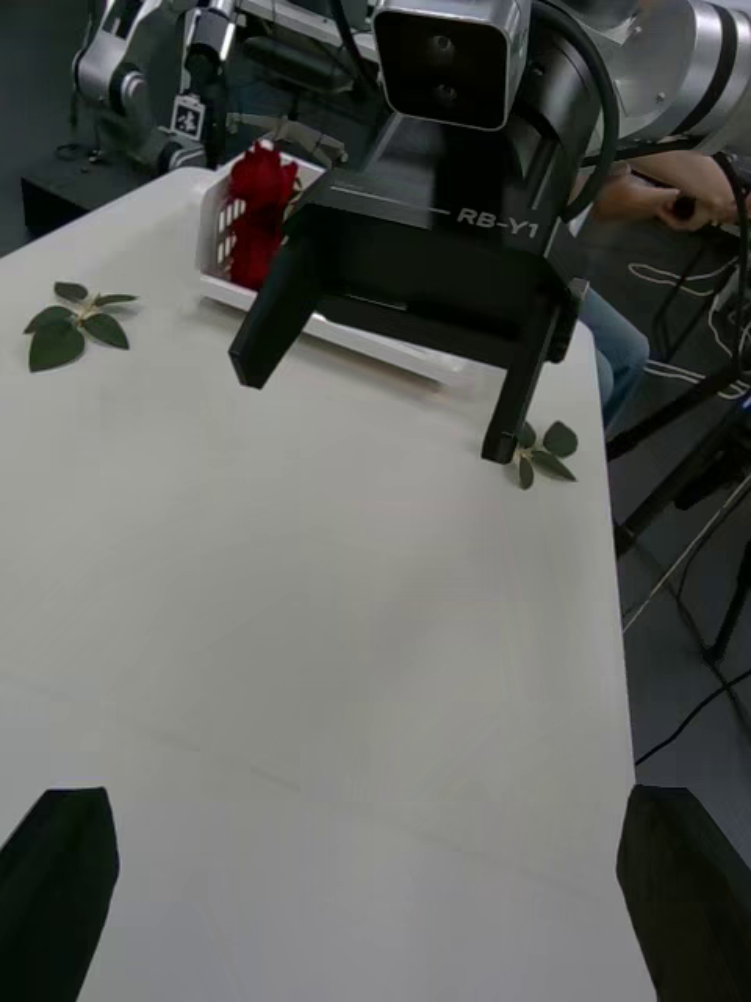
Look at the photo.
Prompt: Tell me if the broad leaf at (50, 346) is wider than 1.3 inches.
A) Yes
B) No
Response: A

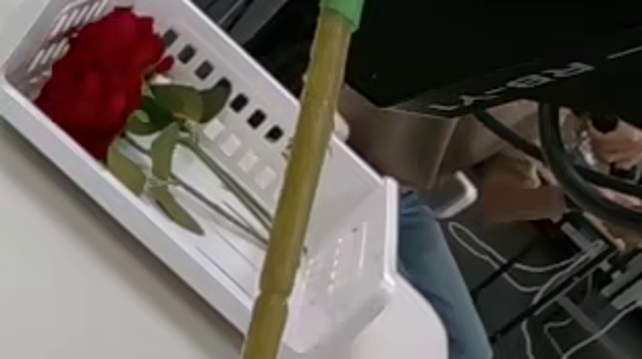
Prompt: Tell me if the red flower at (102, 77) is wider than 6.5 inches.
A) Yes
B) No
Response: B

